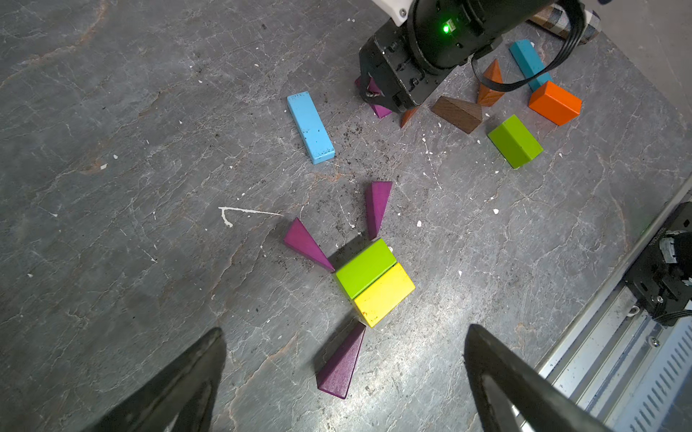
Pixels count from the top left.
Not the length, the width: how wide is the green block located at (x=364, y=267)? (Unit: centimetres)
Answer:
~3.1 cm
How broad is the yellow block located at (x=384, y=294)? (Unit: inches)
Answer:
~1.2 in
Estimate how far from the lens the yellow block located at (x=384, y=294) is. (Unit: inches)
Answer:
~9.3 in
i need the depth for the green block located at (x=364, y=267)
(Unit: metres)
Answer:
~0.239 m
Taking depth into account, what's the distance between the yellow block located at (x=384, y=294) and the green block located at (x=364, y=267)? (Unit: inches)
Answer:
~1.2 in
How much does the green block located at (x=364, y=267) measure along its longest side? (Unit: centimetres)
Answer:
~6.0 cm
